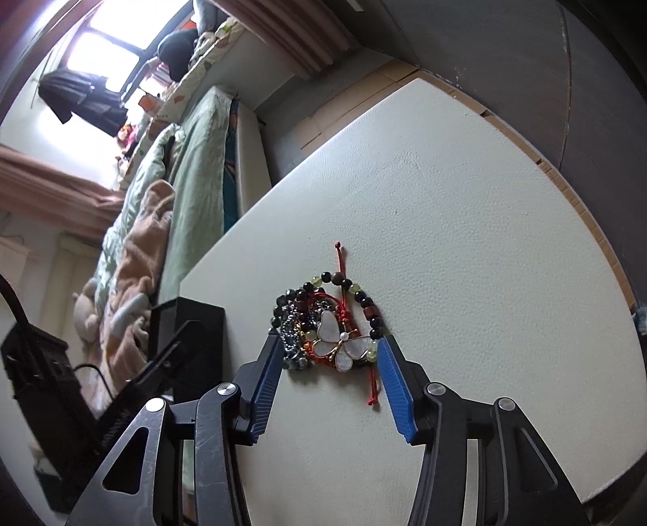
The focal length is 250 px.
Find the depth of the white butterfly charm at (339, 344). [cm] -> I'd say 14.8 centimetres.
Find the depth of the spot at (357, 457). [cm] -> I'd say 13.2 centimetres.
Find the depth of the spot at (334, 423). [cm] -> I'd say 14.9 centimetres.
